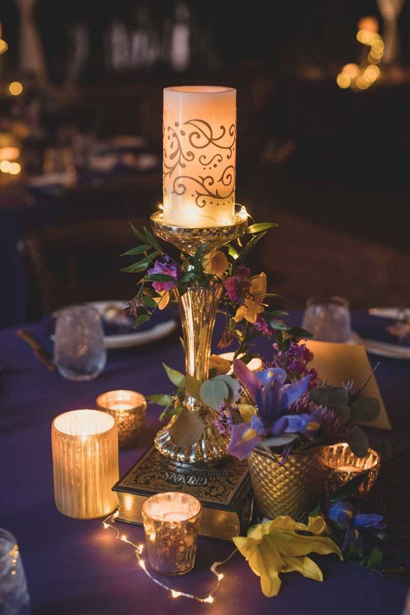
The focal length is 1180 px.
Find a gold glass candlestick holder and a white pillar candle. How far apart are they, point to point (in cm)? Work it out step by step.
Gold glass candlestick holder: at (197, 335), depth ≈ 125.6 cm
White pillar candle: at (200, 155), depth ≈ 117.4 cm
Difference across the image ≈ 18.0 cm
Depth difference = 125.6 - 117.4 = 8.2 cm
Distance = √(difference across the image² + depth difference²) = √(18.0² + 8.2²) = 19.8 cm
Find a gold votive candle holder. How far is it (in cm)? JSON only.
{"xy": [84, 463], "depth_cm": 119.3}
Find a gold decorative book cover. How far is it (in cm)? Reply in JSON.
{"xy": [195, 481], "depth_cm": 120.8}
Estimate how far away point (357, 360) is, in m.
1.36
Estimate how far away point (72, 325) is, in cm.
154.5
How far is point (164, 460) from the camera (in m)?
1.25
